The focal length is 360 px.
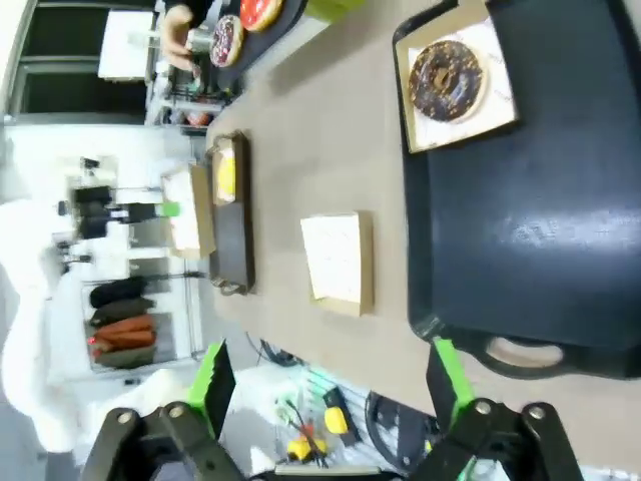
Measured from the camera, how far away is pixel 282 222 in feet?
2.321

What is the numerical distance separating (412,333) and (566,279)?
0.218 metres

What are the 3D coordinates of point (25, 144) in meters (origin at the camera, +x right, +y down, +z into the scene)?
(-3.107, -1.096, 2.787)

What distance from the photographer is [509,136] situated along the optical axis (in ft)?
1.049

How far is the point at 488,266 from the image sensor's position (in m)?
0.353

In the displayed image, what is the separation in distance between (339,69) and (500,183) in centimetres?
33.6

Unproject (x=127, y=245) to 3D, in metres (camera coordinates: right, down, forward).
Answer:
(-2.087, -0.047, 3.534)

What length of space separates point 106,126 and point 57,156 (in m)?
0.642

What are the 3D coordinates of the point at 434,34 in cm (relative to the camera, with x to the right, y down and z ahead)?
(12.4, -23.7, 34.0)

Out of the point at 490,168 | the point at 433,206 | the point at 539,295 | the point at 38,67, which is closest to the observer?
the point at 539,295

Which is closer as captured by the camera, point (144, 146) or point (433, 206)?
point (433, 206)

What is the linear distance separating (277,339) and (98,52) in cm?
413.5

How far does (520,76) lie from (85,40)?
448.2cm

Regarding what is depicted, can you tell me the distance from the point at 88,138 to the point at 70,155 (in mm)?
273

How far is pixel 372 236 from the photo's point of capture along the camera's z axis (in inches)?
19.76

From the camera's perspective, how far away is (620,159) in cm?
23.0

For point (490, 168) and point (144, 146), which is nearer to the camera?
point (490, 168)

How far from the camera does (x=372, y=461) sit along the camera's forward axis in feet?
2.400

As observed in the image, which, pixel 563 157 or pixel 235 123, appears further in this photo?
pixel 235 123

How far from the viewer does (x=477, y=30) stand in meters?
0.313

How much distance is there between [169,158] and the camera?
3.784m

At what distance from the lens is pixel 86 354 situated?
3.211 meters

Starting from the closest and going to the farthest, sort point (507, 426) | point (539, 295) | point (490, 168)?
1. point (507, 426)
2. point (539, 295)
3. point (490, 168)
